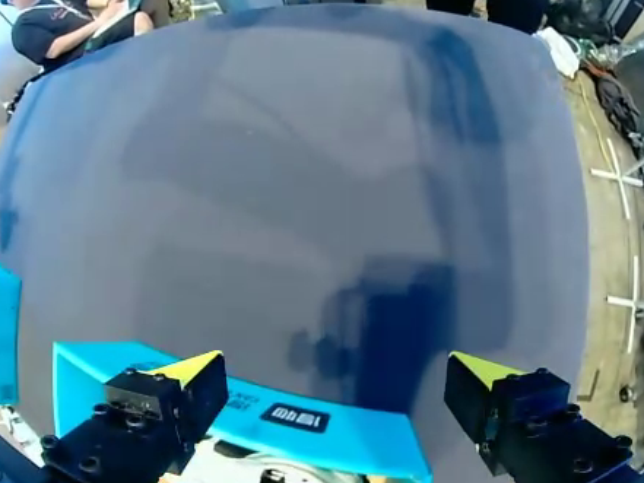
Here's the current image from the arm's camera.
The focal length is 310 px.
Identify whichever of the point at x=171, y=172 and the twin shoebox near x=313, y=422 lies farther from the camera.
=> point at x=171, y=172
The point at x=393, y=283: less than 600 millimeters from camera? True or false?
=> true
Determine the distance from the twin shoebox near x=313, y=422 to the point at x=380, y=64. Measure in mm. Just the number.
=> 469
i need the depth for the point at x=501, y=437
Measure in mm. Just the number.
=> 63
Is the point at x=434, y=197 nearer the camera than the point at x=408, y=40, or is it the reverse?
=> point at x=434, y=197
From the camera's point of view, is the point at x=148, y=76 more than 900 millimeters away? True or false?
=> false
